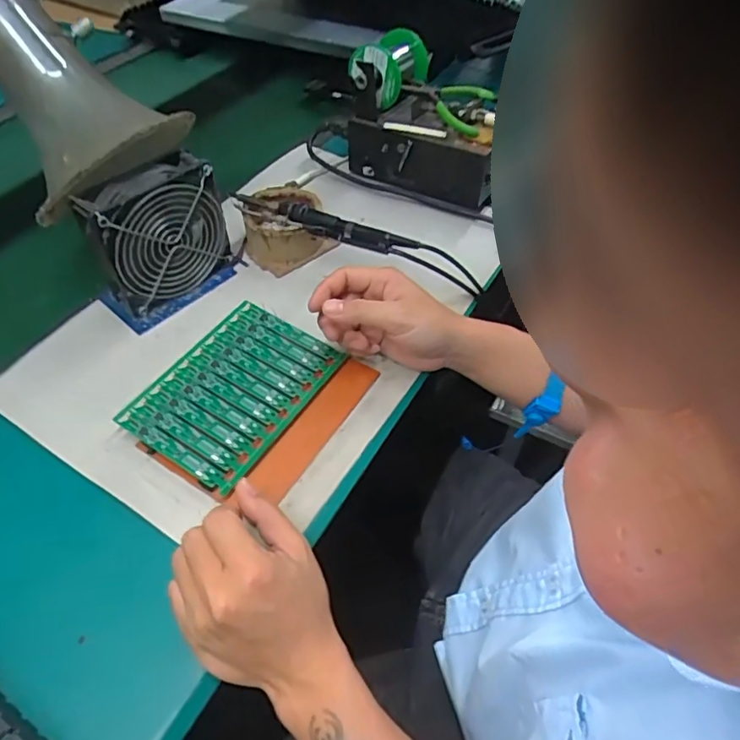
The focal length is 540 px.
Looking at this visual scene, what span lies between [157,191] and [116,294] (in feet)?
0.421

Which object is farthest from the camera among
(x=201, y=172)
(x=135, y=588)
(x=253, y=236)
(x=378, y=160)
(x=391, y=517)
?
(x=391, y=517)

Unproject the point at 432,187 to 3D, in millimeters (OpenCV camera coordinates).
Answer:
(73, -215, 638)

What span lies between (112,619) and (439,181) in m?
0.532

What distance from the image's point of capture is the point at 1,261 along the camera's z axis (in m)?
0.588

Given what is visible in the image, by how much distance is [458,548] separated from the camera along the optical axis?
1.991 feet

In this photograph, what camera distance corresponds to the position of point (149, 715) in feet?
1.098

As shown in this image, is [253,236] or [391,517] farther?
[391,517]

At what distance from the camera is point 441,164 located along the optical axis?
2.011 ft

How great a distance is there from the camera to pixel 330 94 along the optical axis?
0.788 metres

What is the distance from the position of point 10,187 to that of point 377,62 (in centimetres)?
48.2

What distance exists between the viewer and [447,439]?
0.795 metres

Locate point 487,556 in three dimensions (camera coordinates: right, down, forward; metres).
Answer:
(0.103, 0.163, 0.475)

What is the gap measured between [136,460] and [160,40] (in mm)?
802

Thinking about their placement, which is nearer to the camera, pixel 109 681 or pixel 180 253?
pixel 109 681

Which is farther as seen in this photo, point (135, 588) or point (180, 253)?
point (180, 253)

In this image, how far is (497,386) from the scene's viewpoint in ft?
1.631

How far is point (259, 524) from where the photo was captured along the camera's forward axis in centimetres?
37.0

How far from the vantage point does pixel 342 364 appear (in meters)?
0.494

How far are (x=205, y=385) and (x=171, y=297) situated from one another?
0.401 feet

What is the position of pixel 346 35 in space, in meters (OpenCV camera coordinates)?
(-0.037, -0.533, 0.866)

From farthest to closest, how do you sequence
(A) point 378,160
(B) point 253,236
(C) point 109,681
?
1. (A) point 378,160
2. (B) point 253,236
3. (C) point 109,681

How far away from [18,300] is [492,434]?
0.648 meters
